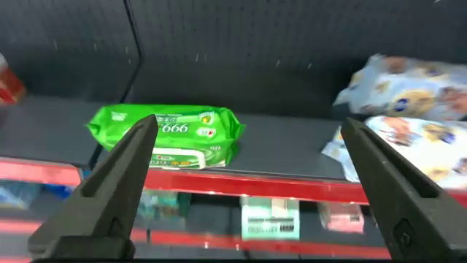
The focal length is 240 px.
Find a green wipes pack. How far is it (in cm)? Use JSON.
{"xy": [167, 135], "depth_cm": 33.3}
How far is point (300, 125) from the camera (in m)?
0.477
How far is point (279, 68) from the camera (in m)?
0.585
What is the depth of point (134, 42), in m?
0.560
